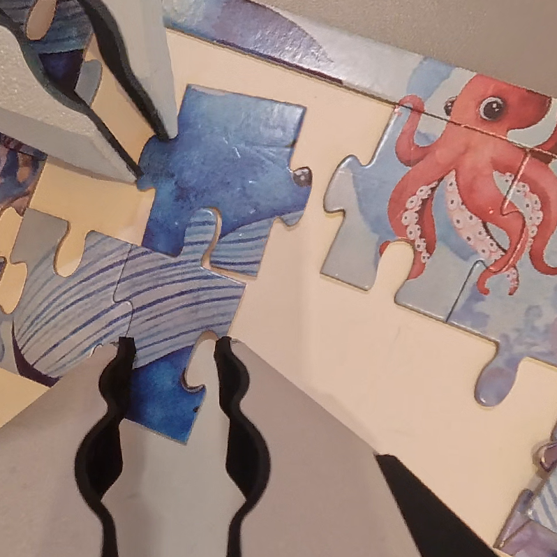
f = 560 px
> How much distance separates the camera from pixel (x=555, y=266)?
It's roughly 6.3 in from the lens.
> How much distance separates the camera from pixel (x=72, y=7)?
It's roughly 6.9 in from the lens.
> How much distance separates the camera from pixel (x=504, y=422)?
It's roughly 5.9 in from the lens.
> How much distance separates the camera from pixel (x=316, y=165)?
It's roughly 6.5 in from the lens.
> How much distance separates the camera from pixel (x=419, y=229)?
It's roughly 6.3 in from the lens.
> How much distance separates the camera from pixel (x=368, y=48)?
It's roughly 6.8 in from the lens.
